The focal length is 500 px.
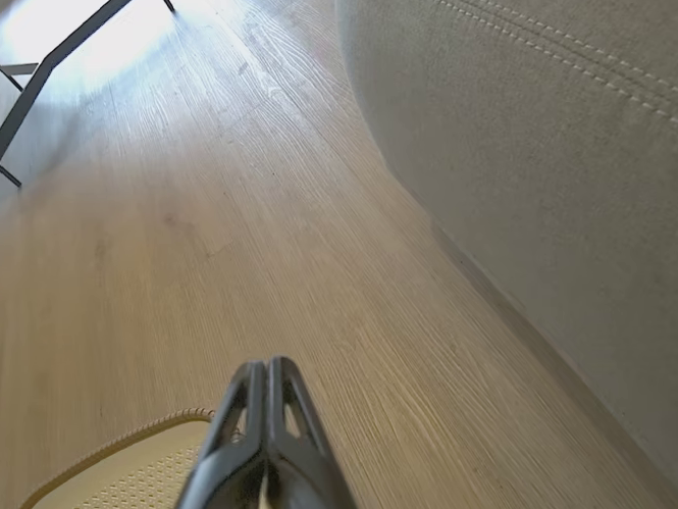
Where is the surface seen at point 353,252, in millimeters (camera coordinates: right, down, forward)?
(16, -1, 673)

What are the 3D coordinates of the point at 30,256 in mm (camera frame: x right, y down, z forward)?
(-691, 2, 1045)

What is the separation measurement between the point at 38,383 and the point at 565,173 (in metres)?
0.864

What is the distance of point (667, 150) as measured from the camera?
0.628 ft

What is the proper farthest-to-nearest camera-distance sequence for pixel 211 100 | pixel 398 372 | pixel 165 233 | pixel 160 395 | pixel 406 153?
1. pixel 211 100
2. pixel 165 233
3. pixel 160 395
4. pixel 398 372
5. pixel 406 153

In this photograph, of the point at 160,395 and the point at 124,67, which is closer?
the point at 160,395

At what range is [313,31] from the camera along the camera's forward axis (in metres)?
1.048

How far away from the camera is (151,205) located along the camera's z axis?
94.6cm

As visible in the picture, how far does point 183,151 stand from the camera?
1.004 m

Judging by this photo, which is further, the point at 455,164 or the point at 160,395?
the point at 160,395

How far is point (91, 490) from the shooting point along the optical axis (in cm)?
45.0

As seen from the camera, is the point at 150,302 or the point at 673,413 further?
the point at 150,302

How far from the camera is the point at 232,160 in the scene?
2.992ft

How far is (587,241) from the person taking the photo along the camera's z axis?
0.252 metres

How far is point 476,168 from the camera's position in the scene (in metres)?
0.324

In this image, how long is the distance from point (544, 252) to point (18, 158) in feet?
5.079

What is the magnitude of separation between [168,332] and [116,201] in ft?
1.369

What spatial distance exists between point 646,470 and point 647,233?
0.981 ft

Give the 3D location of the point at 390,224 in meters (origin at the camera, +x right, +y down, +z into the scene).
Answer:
(0.064, -0.036, 0.675)

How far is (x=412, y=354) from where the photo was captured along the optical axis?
0.557 metres

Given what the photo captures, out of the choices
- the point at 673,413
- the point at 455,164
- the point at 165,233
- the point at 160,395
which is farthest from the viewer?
the point at 165,233

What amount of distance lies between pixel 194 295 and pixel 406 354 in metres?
0.355

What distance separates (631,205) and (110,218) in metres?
0.966
